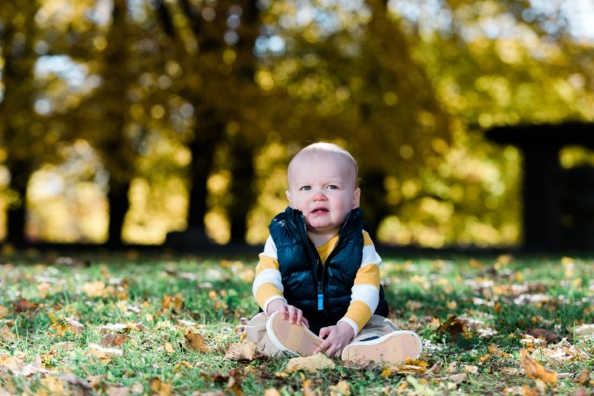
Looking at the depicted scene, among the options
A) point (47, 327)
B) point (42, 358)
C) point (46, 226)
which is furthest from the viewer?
point (46, 226)

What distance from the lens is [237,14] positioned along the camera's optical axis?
12.2 meters

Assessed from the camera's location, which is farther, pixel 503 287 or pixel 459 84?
pixel 459 84

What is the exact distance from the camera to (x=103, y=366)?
3.20 m

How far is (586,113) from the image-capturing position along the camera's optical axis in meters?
20.2

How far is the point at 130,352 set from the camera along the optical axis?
3.49m

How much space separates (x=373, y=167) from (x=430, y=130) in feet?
3.92

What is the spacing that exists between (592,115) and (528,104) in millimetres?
1736

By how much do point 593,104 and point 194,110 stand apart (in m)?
9.71

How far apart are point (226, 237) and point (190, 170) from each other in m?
12.8

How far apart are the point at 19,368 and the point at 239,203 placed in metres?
11.2

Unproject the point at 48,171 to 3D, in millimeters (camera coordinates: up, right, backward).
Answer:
(612, -5734, -17665)

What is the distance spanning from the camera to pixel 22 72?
1277cm

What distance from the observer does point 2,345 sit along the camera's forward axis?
3.74 metres

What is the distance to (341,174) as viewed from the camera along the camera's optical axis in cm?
367

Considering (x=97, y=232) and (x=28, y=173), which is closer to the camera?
(x=28, y=173)

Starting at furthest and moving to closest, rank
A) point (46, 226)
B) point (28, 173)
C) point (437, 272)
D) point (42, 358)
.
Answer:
point (46, 226) → point (28, 173) → point (437, 272) → point (42, 358)

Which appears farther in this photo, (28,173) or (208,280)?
(28,173)

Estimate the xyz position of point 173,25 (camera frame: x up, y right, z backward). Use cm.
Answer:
(283, -203, -1256)

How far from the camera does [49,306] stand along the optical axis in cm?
473

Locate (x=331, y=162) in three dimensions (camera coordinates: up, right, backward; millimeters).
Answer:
(170, 167, -3668)

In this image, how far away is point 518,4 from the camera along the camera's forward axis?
13.4m

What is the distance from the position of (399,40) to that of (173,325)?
8951 mm
